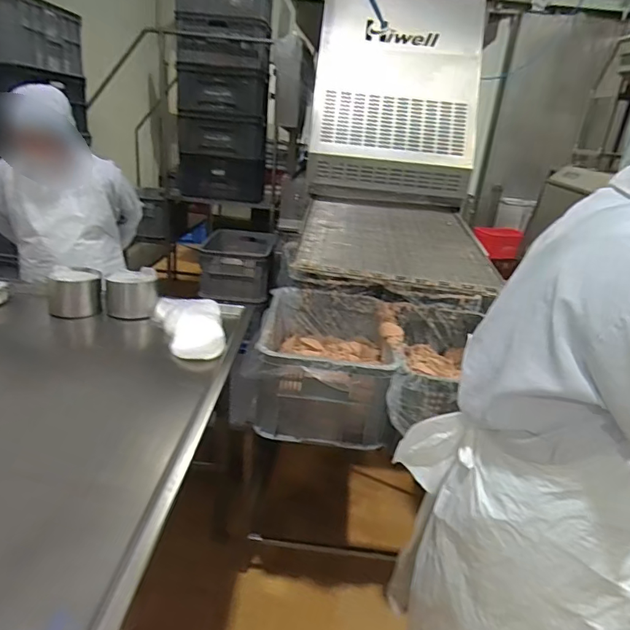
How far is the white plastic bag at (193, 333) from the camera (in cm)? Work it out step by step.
Edge pixels: (152, 319), (222, 319)
Physical span ≈ 19.4 cm
Span in pixels = 222 - 152 = 70 px
Focal length ≈ 470 px
Depth = focal length × physical span / span in pixels = 470 × 19.4 / 70 = 130.3 cm
